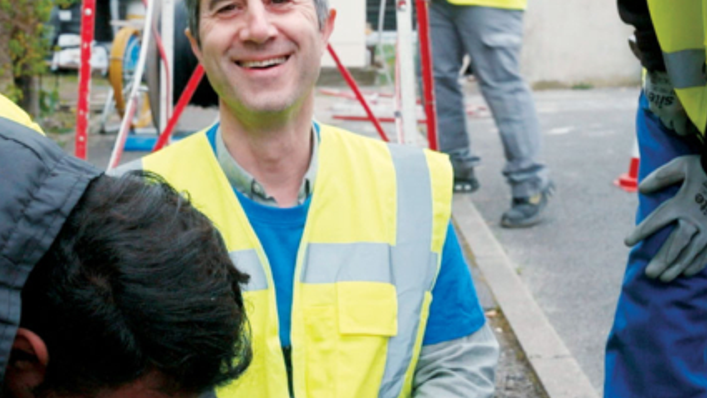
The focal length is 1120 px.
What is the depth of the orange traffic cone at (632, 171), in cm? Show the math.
Endpoints: (636, 140), (613, 184)
Physical size ≈ 29.1 cm
Size in pixels = √((636 − 613)² + (184 − 140)²) = 50 px
Depth = focal length × physical size ÷ size in pixels = 1120 × 29.1 ÷ 50 = 651.8 cm
